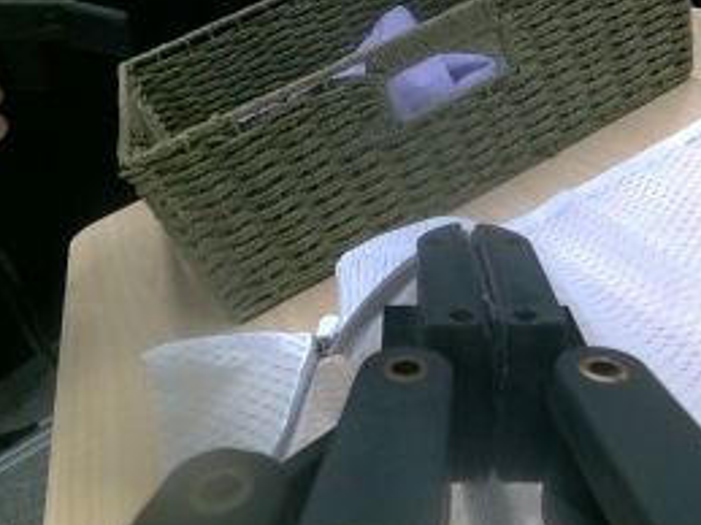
Out of pixel (466, 312) and the basket seen at (318, 185), which one is the farther away?
the basket seen at (318, 185)
Which sits further from the lens, the lilac garment seen at (439, 74) or pixel (604, 477)?
the lilac garment seen at (439, 74)
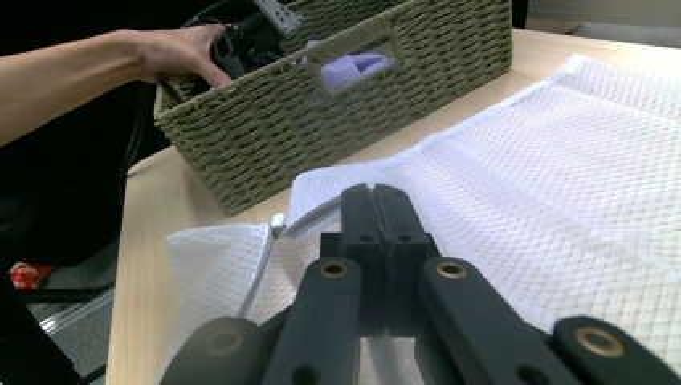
Out of pixel (554, 87) and pixel (140, 356), which one is the farther away?
pixel (554, 87)
Which sits further from the lens, the basket seen at (338, 121) or pixel (473, 247)?
the basket seen at (338, 121)
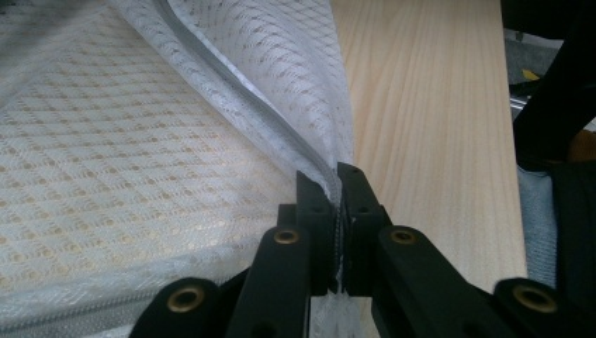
Out of pixel (210, 248) and pixel (589, 116), which one is the farther away?
pixel (589, 116)
Which sits further from the lens, pixel (288, 157) or pixel (234, 76)?
pixel (234, 76)
